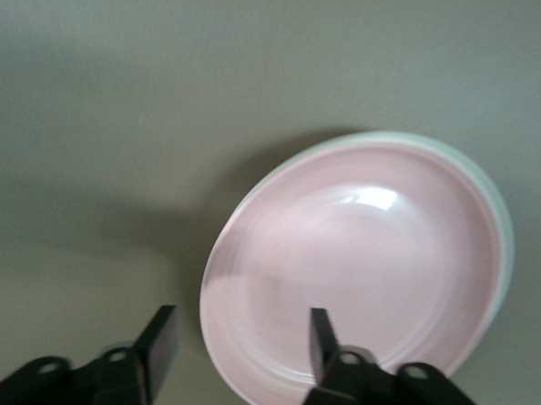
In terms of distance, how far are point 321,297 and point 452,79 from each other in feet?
0.518

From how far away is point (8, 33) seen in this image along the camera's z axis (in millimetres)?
185

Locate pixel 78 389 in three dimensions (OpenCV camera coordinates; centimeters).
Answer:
(-5.8, 5.7, 10.5)

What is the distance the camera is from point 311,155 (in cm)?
18.7

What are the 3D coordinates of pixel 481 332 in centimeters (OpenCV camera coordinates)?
(14.3, 8.8, 23.9)

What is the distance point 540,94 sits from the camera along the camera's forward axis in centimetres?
22.0

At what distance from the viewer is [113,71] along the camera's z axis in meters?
0.196

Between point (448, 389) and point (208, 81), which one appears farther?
point (208, 81)

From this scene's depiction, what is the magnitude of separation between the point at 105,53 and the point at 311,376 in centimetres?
24.1

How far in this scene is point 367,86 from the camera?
21.0 centimetres

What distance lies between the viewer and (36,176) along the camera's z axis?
20.9cm

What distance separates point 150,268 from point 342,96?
0.540 feet

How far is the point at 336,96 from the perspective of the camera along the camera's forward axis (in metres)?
0.210

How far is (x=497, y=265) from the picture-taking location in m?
0.226

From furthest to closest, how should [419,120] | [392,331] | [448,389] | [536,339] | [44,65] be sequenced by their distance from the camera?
[536,339] → [392,331] → [419,120] → [44,65] → [448,389]

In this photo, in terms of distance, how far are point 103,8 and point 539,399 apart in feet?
1.382

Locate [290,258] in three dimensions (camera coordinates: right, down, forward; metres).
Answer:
(0.012, 0.035, 0.222)

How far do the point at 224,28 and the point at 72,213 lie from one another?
145mm

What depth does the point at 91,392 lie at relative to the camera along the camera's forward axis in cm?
9.9

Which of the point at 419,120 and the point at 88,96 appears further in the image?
the point at 419,120

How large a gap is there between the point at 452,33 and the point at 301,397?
249mm

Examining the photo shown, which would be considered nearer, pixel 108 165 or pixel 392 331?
pixel 108 165

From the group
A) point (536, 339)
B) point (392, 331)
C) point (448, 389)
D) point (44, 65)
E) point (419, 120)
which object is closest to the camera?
point (448, 389)
